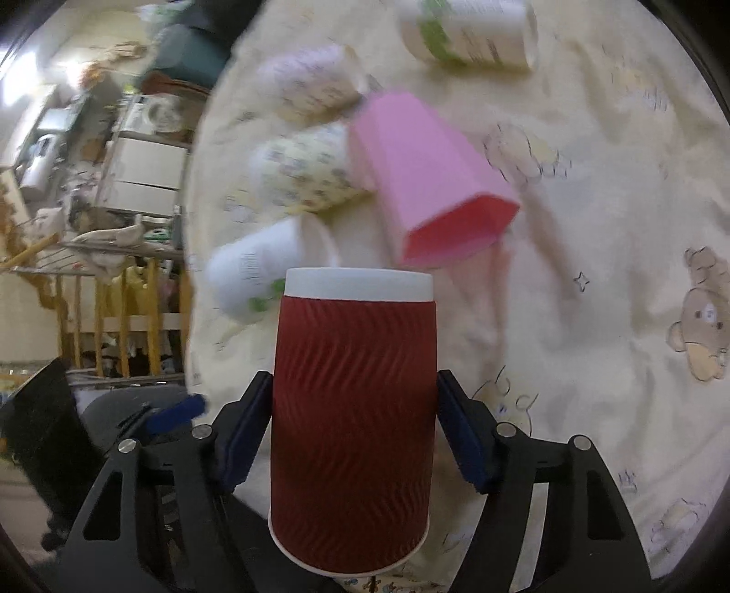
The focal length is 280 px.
Operator: Quick one: depth of point (194,479)? Roughly is fine.
Robot: approx. 2 in
Operator: Camera distance of the red ribbed paper cup at pixel (351,410)? Roughly is fine.
Robot: approx. 3 in
Operator: which is deeper point (172,335) or point (430,369)
Robot: point (172,335)
Operator: Estimate the distance between the camera and point (465,265). Roughly is fine.
Robot: approx. 6 in
